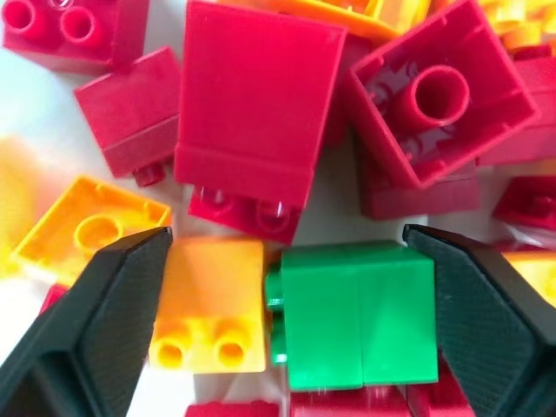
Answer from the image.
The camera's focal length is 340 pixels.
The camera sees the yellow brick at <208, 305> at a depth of nine centimetres.
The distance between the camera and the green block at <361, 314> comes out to nine centimetres.
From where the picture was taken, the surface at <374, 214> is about ten centimetres away.
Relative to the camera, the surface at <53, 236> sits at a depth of ten centimetres.
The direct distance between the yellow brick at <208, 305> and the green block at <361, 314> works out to four centimetres.
